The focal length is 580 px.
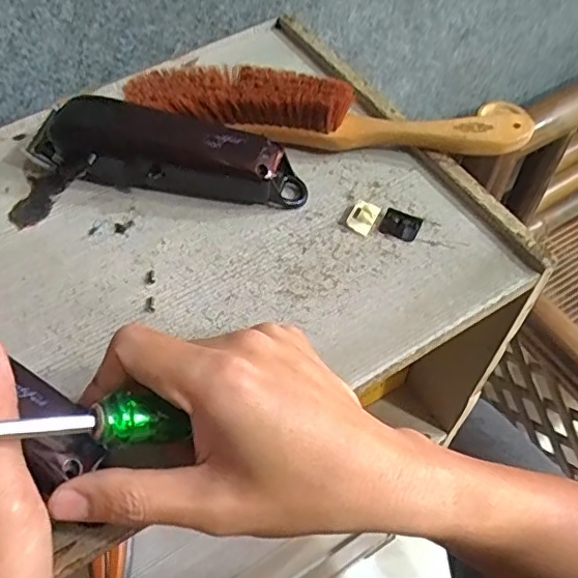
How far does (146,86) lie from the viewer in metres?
0.386

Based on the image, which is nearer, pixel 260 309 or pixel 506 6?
pixel 260 309

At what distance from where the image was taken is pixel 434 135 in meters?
0.372

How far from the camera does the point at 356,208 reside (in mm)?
365

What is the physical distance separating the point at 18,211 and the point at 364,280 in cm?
22.9

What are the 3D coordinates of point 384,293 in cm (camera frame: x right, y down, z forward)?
(5.6, 0.3, 33.5)

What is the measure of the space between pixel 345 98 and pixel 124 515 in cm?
27.1

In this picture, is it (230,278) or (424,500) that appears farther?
(230,278)

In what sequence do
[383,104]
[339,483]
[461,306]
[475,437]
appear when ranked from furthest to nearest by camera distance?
[475,437] → [383,104] → [461,306] → [339,483]

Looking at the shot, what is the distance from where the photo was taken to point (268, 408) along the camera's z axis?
23.3cm

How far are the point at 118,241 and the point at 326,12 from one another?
331 mm

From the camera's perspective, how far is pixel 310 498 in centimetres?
23.4

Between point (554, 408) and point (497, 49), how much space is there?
0.566 metres

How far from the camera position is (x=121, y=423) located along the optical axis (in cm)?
23.1

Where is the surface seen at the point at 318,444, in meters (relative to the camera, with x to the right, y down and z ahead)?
(0.012, 0.064, 0.236)

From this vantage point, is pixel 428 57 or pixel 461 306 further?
pixel 428 57

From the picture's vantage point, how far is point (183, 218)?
1.215ft

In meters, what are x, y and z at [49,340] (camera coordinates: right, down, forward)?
(-0.136, 0.029, 0.328)

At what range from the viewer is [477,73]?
744mm

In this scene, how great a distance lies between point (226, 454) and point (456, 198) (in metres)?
0.227

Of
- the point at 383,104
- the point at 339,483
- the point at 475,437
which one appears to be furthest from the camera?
the point at 475,437

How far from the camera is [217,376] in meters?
0.229

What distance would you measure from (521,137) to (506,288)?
10.4cm
